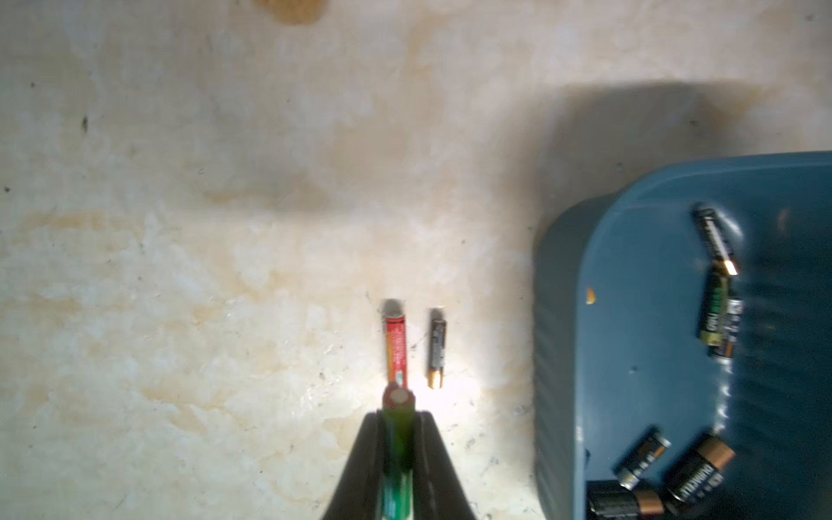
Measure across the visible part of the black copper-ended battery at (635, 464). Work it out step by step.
Real size ≈ 4.2 cm
Endpoints: (620, 483), (662, 435)
Size in the image = sqrt((662 - 620)^2 + (483 - 435)^2) = 64 px
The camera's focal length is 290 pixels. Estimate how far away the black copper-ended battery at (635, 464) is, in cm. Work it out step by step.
Distance = focal length * real size / size in the image = 290 * 4.2 / 64 = 19.0 cm
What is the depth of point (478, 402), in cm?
20.3
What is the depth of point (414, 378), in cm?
19.9
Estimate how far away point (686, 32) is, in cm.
18.0
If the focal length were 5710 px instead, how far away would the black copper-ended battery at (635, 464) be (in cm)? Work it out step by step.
Distance = focal length * real size / size in the image = 5710 * 4.2 / 64 = 374.7 cm
